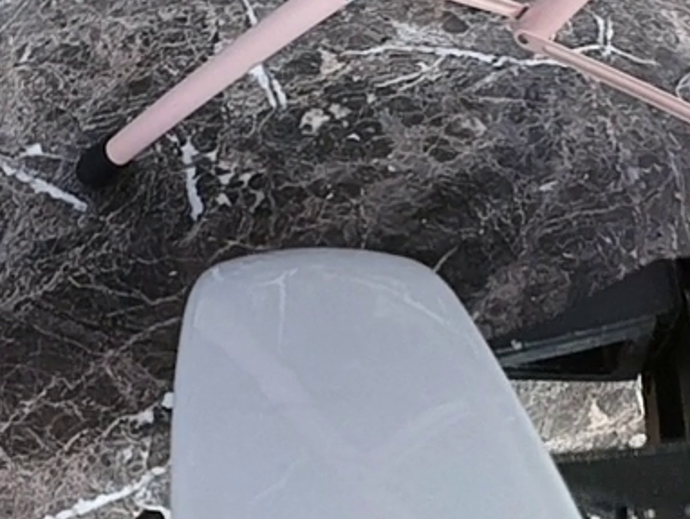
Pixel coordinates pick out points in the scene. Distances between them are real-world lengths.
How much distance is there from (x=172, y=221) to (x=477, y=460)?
0.229 metres

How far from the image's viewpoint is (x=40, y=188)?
274 millimetres

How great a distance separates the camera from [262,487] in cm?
8.2

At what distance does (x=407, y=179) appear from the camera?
1.049 ft

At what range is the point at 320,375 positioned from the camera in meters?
0.102

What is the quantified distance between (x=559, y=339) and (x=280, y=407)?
12.7cm

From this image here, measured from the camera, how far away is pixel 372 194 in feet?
1.029

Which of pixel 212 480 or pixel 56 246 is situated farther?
pixel 56 246

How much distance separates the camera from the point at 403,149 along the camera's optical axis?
32.3cm

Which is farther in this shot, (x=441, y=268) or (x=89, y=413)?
(x=441, y=268)

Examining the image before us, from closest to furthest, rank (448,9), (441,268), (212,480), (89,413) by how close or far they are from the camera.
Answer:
(212,480) < (89,413) < (441,268) < (448,9)

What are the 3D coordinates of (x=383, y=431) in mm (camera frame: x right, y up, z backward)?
(6, -26, -92)

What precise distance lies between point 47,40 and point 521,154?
0.883 ft

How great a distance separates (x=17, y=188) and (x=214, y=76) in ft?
0.406

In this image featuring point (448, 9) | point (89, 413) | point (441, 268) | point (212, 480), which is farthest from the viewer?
point (448, 9)

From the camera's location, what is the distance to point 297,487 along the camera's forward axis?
8.2cm

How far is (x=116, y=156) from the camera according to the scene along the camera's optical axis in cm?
25.8

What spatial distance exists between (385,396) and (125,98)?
0.249 meters

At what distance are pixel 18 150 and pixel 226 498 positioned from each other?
10.13 inches

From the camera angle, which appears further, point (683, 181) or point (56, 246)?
point (683, 181)

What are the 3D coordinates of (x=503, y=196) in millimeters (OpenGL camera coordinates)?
(87, 34, -332)

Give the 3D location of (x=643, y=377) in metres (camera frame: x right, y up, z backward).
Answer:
(0.116, -0.047, -0.221)

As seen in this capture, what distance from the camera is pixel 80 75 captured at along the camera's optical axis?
289 mm
